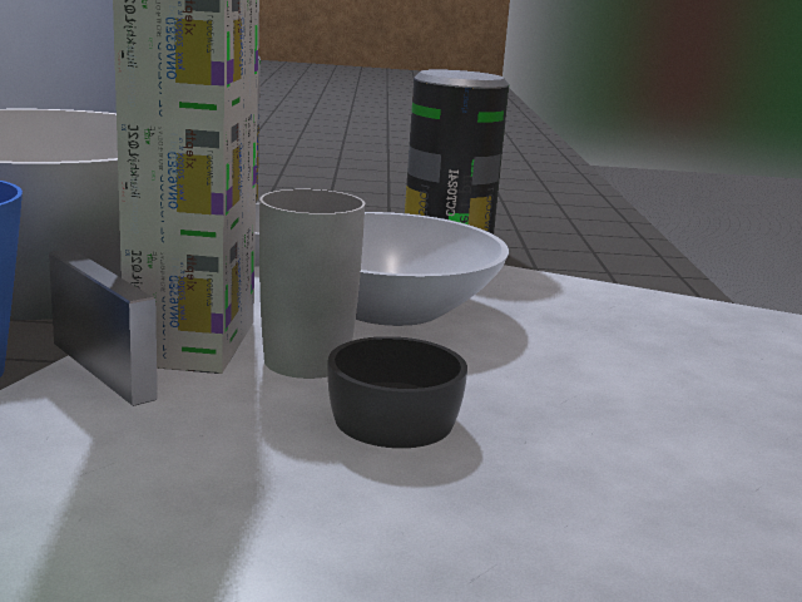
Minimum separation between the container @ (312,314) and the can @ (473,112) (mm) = 189
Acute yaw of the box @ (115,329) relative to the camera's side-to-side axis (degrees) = 49
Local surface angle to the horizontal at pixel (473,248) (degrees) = 58
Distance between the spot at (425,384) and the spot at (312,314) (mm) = 62
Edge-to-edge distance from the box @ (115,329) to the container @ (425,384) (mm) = 75
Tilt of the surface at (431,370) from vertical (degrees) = 6
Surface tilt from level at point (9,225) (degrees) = 82
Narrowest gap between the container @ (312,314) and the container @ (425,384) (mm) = 21
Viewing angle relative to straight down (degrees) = 71
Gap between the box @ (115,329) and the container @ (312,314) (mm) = 58
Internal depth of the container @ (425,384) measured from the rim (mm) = 21
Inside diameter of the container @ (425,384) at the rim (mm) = 54
